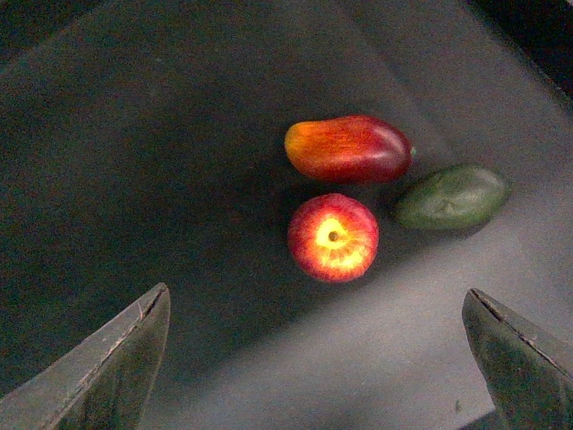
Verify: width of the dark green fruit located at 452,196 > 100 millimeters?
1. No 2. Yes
1

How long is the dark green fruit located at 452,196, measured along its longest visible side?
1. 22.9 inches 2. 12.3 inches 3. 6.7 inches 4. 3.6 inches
4

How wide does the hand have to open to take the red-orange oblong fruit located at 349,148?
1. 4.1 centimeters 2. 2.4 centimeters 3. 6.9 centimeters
3

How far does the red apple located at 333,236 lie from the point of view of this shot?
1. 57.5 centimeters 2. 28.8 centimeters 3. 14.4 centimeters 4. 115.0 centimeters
2

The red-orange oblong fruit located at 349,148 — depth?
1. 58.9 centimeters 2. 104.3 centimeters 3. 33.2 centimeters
3

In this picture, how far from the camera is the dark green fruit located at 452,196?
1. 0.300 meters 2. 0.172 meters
1

